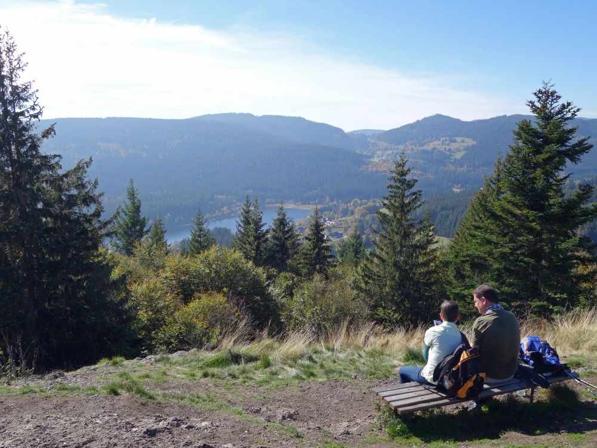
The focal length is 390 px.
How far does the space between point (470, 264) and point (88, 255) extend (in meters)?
14.5

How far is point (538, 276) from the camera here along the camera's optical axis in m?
13.3

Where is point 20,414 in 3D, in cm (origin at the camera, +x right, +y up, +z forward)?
(-320, -219, 447)

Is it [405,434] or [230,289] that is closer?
[405,434]

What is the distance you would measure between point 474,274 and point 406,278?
144 inches

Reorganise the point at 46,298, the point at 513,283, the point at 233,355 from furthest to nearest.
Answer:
the point at 513,283 > the point at 46,298 > the point at 233,355

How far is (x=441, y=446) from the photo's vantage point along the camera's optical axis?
391cm

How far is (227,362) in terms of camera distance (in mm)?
7023

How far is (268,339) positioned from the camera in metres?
8.20

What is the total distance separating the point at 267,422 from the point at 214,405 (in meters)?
0.81

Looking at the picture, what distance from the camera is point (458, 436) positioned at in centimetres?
414

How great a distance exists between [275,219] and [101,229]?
22.0 meters

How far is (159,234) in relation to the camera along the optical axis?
1740 inches

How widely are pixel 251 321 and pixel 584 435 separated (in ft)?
37.8

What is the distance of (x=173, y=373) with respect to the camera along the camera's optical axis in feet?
21.4

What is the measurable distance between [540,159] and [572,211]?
202cm

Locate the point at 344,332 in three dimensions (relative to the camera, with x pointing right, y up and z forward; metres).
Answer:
(0.98, -2.32, 8.32)

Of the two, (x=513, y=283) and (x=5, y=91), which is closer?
(x=5, y=91)

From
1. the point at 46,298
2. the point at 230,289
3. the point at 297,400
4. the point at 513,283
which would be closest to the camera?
the point at 297,400

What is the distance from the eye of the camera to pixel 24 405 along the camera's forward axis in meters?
4.75

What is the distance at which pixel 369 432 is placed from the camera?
4.43 m

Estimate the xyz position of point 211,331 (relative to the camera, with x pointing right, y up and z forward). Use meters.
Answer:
(-2.31, -2.85, 10.35)

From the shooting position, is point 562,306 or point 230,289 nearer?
point 562,306
